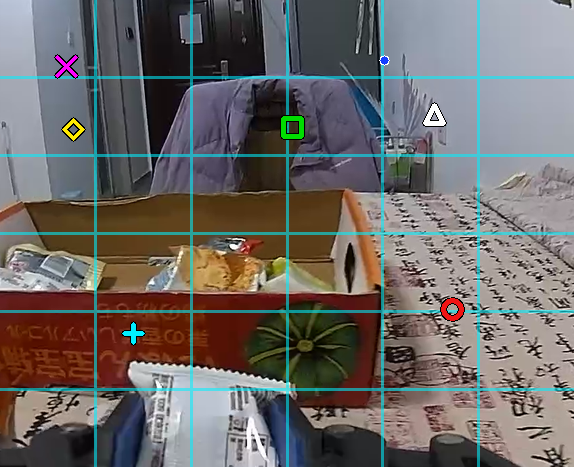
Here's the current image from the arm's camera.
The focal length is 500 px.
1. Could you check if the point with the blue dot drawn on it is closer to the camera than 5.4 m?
Yep
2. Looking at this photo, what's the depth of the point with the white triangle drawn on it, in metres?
About 2.01 m
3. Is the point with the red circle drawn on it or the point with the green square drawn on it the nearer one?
The point with the red circle drawn on it
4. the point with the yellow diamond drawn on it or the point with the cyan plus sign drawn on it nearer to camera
The point with the cyan plus sign drawn on it
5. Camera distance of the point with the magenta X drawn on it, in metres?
About 3.00 m
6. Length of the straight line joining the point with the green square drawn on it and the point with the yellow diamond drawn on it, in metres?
About 2.37 m
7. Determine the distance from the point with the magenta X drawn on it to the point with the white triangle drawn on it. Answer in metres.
About 2.36 m
